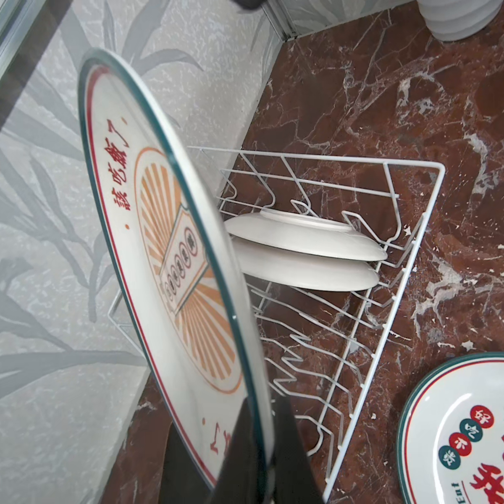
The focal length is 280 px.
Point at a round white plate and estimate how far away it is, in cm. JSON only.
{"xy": [268, 263], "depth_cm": 26.1}
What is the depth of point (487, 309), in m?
0.305
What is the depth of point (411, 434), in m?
0.291
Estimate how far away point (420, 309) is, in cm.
34.1
